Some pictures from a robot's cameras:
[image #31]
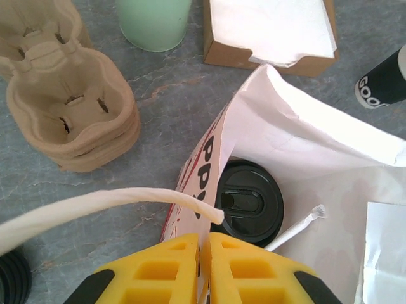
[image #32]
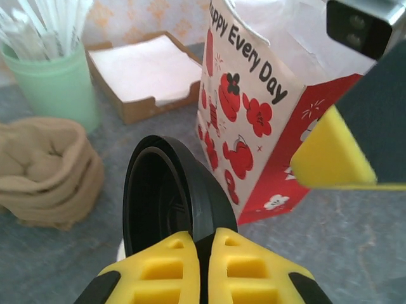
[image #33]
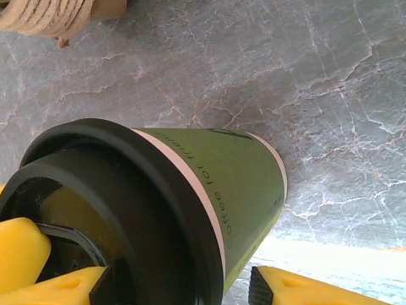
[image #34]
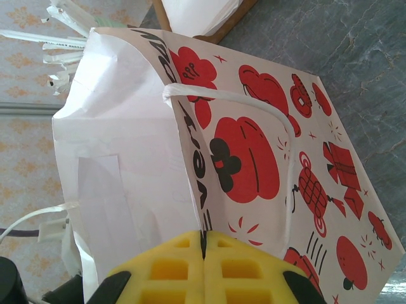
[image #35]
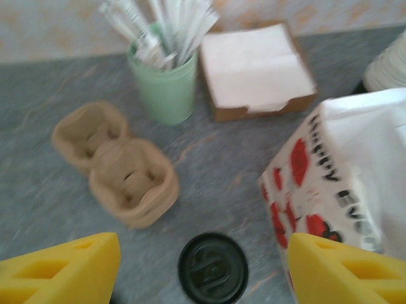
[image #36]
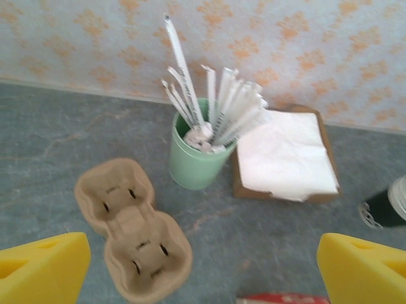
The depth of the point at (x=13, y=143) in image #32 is twelve inches.
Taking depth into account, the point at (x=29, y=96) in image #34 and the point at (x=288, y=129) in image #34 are thirty-four inches apart.
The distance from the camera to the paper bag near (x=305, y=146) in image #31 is seven inches.
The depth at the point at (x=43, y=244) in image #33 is four inches.
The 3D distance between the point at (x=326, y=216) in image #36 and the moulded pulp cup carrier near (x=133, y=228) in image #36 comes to sixteen inches.
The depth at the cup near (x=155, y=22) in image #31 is thirteen inches.
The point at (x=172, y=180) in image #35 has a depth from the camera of fourteen inches.
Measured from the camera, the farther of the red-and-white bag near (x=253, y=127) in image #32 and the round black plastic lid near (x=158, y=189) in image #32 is the red-and-white bag.
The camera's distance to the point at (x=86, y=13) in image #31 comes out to fifteen inches.
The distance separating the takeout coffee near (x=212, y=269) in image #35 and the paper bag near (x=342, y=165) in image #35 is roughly seven inches.
